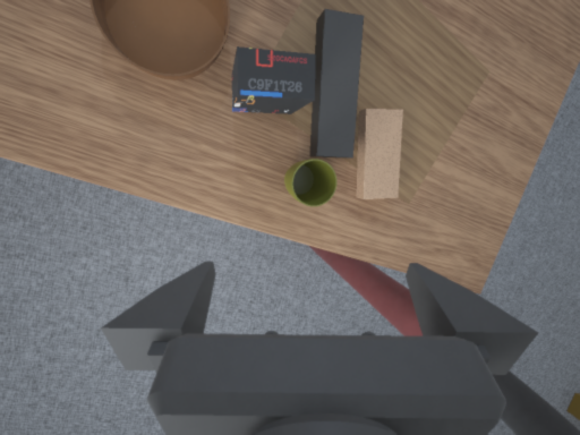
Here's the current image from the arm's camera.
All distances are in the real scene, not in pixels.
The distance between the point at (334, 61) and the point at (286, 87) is 4.5 in.
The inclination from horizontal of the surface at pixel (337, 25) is 0 degrees.
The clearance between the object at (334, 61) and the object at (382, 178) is 0.7 in.
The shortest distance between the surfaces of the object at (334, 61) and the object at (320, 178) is 0.4 in.
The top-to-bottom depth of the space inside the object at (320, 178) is 2.6 in.
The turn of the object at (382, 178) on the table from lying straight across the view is 89 degrees.
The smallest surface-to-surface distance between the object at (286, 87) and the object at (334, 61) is 1.1 in.
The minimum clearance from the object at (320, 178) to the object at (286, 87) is 2.3 in.
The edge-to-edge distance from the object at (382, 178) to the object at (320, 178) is 2.5 in.
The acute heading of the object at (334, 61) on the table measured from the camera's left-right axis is 88 degrees.
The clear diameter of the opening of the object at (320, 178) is 2.1 in.
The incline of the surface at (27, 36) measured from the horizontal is 0 degrees.
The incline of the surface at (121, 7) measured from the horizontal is 0 degrees.
